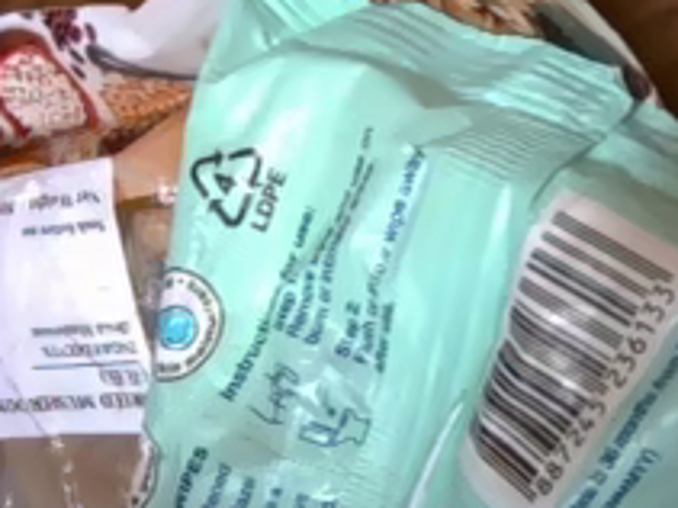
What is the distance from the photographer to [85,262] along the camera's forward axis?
0.494 feet

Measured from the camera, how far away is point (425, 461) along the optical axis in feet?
0.36

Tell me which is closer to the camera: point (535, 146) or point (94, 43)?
point (535, 146)

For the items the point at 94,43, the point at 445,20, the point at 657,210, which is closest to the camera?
the point at 657,210

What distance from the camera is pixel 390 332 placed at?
0.11m

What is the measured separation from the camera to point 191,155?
0.408 ft

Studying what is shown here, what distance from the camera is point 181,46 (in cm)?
13.9

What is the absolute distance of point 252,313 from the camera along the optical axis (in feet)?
0.39

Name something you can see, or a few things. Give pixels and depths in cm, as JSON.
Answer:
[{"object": "white label", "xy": [24, 307], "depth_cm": 15.8}, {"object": "barcode", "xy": [579, 339], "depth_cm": 9.1}, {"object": "recycling triangle", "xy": [236, 181], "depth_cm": 12.1}, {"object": "mint-green packet", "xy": [406, 403], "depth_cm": 11.0}]

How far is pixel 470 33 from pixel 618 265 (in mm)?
37

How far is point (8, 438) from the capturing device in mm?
167

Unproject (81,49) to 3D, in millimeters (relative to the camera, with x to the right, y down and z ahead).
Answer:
(-35, -28, 150)

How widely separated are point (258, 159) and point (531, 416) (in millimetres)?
45

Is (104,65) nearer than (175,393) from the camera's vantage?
No

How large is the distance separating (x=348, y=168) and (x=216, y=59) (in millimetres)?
25

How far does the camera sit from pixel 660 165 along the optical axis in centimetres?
9.7

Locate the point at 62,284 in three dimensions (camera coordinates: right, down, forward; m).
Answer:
(-0.038, 0.004, 0.154)
